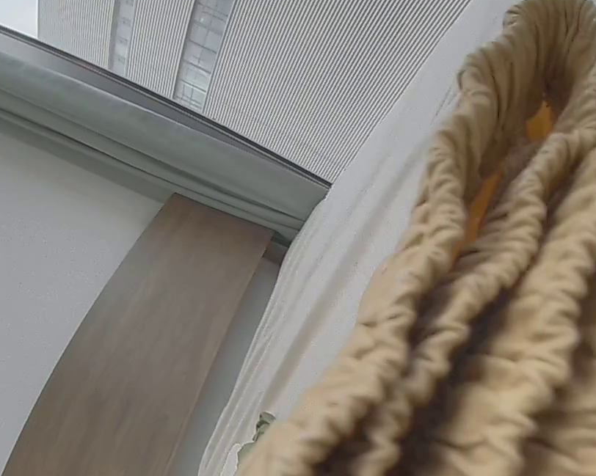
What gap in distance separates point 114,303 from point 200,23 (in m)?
0.833

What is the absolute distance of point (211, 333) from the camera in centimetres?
109.0

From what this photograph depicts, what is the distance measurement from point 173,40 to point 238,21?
0.243m

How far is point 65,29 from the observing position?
121.7cm

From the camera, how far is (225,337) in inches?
43.26

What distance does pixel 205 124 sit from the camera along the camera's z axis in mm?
1292

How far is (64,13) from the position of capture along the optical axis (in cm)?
117.0

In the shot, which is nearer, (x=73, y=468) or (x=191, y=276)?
(x=73, y=468)

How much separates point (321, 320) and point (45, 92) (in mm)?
1242

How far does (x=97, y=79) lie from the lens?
1253 millimetres

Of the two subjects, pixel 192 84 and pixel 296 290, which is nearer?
pixel 296 290

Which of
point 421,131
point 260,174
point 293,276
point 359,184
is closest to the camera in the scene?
point 421,131

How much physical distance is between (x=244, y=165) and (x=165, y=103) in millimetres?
381

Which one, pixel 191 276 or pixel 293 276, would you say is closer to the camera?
pixel 293 276

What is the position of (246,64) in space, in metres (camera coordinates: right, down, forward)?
(-0.159, -0.509, 1.107)

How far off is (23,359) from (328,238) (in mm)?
918

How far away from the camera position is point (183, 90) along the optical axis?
1.249 m

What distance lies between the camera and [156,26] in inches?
43.84

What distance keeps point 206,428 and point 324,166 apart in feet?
2.816

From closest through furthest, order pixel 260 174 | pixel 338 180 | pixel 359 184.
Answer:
pixel 359 184, pixel 338 180, pixel 260 174

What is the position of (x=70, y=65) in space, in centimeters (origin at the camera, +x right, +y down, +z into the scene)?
(-82.2, -62.7, 125.7)

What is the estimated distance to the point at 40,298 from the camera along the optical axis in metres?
1.058

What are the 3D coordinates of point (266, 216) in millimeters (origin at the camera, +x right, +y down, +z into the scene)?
(-108, -73, 1307)
